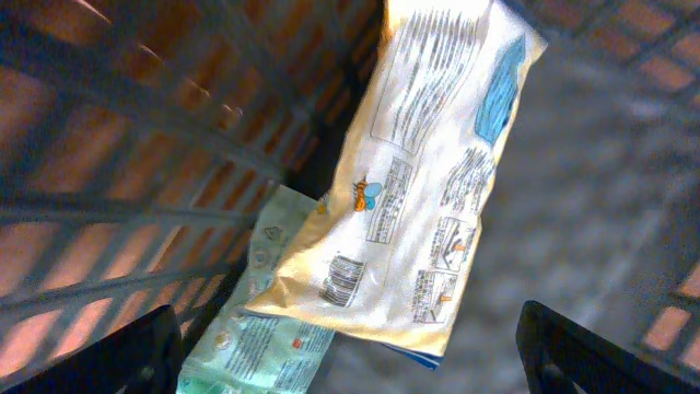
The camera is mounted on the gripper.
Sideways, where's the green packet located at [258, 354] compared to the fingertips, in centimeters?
Approximately 5.5 centimeters left.
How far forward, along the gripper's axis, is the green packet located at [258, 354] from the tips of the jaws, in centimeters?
The green packet located at [258, 354] is 7.9 centimeters ahead.
